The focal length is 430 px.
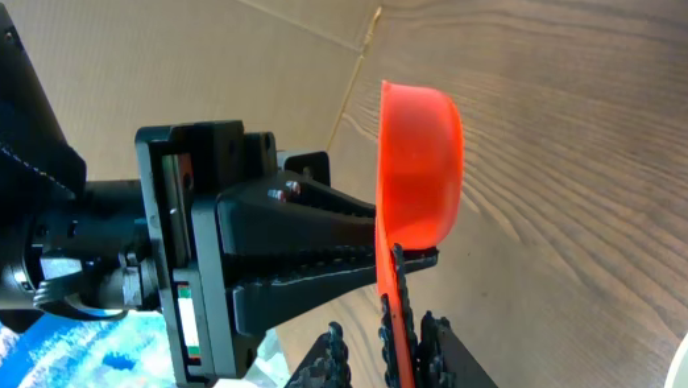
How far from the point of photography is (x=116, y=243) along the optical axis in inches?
6.44

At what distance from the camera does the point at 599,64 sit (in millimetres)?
358

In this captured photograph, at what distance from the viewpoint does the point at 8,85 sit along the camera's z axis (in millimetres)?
164

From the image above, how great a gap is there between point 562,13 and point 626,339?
0.994 ft

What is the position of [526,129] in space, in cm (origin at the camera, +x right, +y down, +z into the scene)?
(18.0, -6.3, 41.3)

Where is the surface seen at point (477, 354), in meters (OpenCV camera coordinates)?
(0.130, 0.156, 0.403)

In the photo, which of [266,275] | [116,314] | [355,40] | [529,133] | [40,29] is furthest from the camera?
[355,40]

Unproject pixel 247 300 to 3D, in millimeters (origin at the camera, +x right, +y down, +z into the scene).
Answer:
(-33, 37, 149)

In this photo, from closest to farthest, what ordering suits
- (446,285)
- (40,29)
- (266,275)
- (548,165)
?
(266,275)
(548,165)
(446,285)
(40,29)

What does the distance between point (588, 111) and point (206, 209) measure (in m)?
0.341

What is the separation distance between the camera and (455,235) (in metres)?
0.470

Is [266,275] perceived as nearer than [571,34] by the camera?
Yes

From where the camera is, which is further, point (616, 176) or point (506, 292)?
point (506, 292)

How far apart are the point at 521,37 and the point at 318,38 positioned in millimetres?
410

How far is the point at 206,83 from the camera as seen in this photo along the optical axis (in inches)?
29.22

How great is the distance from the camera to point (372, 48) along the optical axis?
0.775 metres

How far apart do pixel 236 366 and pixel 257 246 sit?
0.154 feet

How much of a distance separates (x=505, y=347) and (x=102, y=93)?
690mm

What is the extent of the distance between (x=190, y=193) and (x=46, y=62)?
0.670 metres

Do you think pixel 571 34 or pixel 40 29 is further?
pixel 40 29

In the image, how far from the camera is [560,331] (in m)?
0.332

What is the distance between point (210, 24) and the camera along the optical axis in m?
0.710

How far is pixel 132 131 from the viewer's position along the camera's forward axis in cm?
73.6
